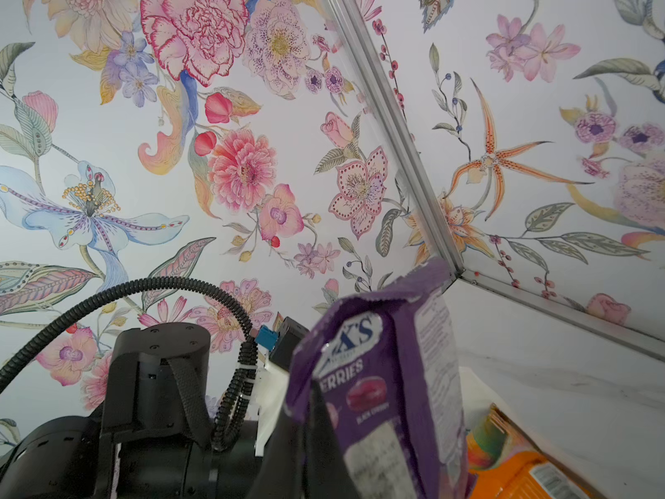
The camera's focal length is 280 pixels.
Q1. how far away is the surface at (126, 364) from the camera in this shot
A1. ~18.4cm

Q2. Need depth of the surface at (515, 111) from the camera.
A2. ~40.8cm

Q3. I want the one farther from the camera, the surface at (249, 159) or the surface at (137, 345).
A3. the surface at (249, 159)

